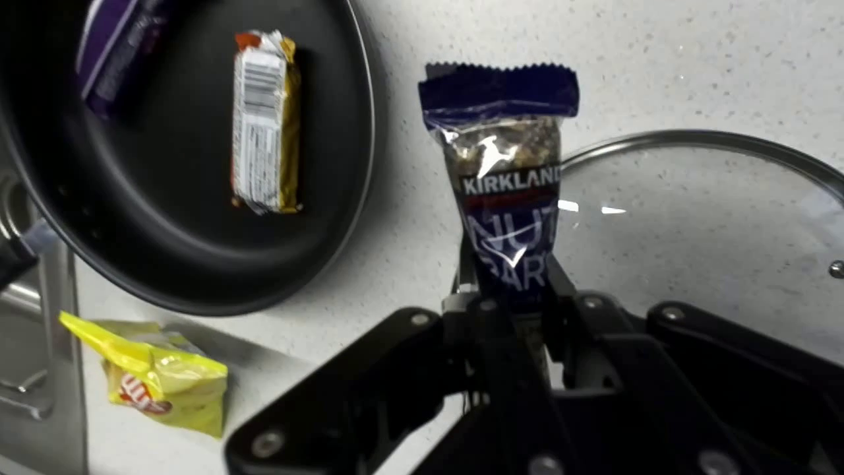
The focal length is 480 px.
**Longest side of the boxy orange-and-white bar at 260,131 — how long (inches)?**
5 in.

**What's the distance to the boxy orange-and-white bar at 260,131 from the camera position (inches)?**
12 in.

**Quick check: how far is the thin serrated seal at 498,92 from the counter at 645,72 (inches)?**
8 in.

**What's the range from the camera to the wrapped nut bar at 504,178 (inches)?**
5 in.

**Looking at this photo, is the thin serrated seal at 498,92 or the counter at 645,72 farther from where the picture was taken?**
The counter.

